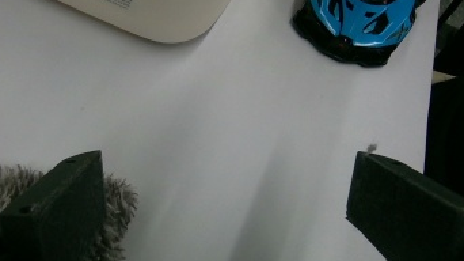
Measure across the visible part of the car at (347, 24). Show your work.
Real span ≈ 7.2 cm
Edge pixels: (292, 24), (413, 24)
Apparent span = 413 - 292 = 121 px
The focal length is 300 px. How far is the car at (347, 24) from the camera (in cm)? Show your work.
Distance = focal length * real span / apparent span = 300 * 7.2 / 121 = 17.9 cm
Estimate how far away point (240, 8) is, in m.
0.197
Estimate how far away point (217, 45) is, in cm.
18.2
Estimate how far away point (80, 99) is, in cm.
15.5
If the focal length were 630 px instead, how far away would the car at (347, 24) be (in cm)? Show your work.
Distance = focal length * real span / apparent span = 630 * 7.2 / 121 = 37.5 cm
